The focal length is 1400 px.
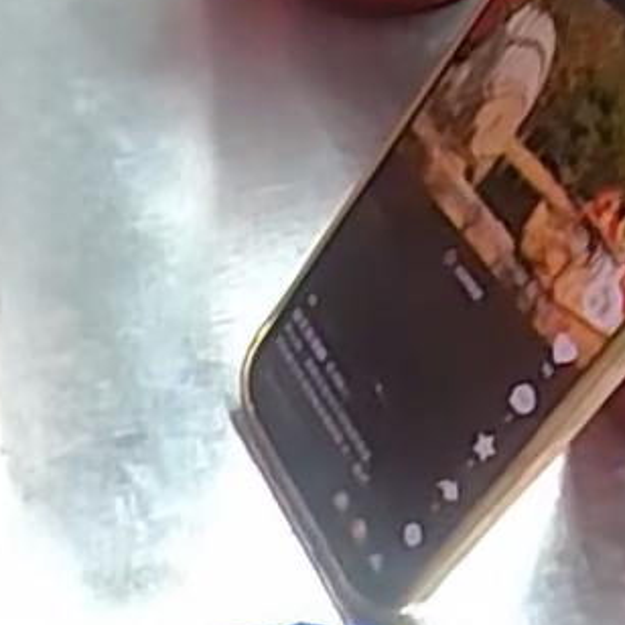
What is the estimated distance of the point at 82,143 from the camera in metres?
0.41

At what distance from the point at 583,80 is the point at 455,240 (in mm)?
42

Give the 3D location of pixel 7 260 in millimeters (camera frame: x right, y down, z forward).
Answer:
(-82, -14, 371)

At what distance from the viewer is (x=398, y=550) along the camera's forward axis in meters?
0.29

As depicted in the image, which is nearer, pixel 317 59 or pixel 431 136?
pixel 431 136

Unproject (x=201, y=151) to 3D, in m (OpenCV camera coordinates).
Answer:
(-0.032, -0.047, 0.404)

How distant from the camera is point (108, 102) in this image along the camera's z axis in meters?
0.42

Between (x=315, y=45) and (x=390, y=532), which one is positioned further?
(x=315, y=45)

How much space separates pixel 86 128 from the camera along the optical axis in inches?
16.17

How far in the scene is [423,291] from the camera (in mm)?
288

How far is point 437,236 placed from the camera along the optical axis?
0.945 feet

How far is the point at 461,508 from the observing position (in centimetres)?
27.7

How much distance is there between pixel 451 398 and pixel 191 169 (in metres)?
0.15

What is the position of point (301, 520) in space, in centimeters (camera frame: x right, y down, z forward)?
(-0.3, 4.6, 31.3)

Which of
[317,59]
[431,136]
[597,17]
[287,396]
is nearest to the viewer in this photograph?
[597,17]

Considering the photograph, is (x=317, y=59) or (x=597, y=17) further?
(x=317, y=59)

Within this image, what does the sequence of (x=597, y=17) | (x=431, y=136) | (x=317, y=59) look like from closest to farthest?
(x=597, y=17)
(x=431, y=136)
(x=317, y=59)

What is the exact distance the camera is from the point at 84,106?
0.42 metres

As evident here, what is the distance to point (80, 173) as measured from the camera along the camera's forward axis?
1.297ft

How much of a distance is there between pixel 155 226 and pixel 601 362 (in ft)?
0.54

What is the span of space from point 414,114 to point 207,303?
91mm

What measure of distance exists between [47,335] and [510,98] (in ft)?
0.45

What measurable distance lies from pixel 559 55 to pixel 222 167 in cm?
15.3
